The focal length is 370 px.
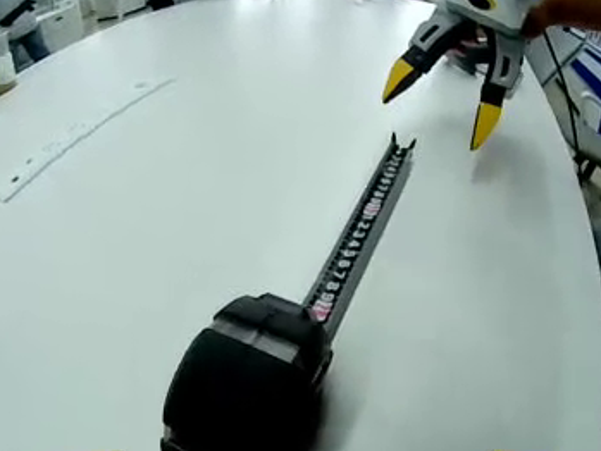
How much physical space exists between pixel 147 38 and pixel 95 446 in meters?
0.90

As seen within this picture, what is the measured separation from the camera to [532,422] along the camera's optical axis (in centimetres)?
17.5

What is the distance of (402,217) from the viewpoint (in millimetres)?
300

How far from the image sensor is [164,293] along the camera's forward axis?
23.7cm

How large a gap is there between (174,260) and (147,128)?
229mm

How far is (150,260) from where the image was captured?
0.845ft

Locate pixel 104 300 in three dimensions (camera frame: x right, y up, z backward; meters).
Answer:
(-0.141, -0.048, -0.231)

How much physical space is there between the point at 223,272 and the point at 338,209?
11.1 centimetres

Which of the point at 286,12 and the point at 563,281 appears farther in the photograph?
the point at 286,12

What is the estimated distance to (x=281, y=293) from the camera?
0.24 m

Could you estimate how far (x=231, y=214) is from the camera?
29.4 cm

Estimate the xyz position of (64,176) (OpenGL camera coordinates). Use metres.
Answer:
(-0.259, 0.066, -0.341)

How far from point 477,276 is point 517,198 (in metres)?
0.14

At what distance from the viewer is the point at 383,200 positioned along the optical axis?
0.965 feet

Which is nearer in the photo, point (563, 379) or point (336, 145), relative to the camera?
point (563, 379)

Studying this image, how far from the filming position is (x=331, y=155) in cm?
36.3

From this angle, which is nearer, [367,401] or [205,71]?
[367,401]
